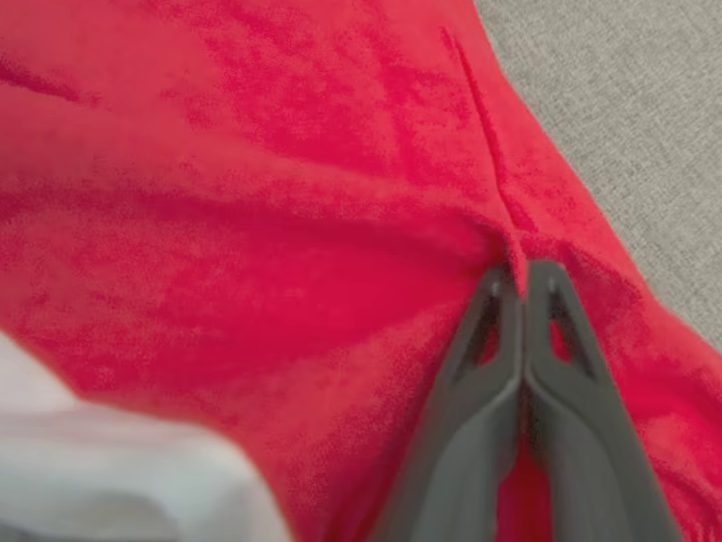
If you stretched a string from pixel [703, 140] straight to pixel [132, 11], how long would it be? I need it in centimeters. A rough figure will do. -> 17cm
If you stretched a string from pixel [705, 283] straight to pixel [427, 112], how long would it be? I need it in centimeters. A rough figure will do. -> 12cm
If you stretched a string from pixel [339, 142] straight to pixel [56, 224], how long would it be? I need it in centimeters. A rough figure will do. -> 4cm
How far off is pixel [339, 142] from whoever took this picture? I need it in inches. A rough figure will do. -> Somewhere near 5in.
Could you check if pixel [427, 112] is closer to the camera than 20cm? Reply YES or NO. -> YES
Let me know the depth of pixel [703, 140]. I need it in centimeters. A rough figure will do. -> 20cm from the camera.
